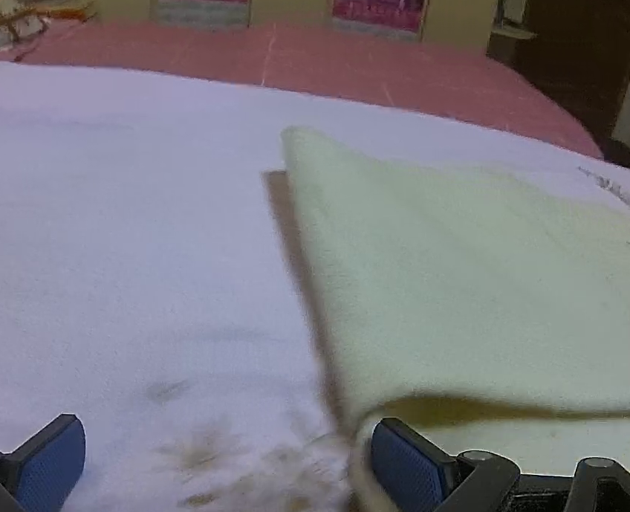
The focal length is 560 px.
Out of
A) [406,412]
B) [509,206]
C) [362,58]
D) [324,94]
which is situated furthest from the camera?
[362,58]

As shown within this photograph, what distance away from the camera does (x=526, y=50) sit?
2.989 meters

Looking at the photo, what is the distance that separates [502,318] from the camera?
0.187m

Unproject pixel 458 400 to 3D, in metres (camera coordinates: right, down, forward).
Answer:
(0.042, 0.041, 0.153)

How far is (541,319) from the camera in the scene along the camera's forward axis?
0.194 metres

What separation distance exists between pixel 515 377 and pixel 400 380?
42mm

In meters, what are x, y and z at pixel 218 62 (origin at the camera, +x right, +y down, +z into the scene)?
(-0.260, -0.549, 1.480)

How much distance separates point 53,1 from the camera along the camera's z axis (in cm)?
208.8

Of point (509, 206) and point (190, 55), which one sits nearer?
point (509, 206)

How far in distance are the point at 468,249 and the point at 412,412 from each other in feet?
0.287

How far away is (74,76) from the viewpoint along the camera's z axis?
1.069 feet

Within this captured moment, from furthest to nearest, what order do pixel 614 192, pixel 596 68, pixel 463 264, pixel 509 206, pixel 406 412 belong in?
pixel 596 68 → pixel 614 192 → pixel 509 206 → pixel 463 264 → pixel 406 412

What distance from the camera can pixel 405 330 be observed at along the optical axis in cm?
16.7

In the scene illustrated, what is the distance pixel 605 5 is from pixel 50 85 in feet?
11.513

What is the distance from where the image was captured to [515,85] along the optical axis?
178.1 centimetres

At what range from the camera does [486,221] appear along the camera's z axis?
0.794 feet

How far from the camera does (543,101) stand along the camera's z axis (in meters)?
1.678

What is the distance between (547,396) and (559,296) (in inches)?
2.47

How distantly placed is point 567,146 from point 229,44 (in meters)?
1.069

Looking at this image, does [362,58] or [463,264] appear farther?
[362,58]

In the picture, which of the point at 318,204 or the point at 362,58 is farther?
the point at 362,58

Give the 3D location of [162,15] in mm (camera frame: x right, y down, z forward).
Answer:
(-674, -1132, 2335)

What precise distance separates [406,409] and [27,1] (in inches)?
101.88
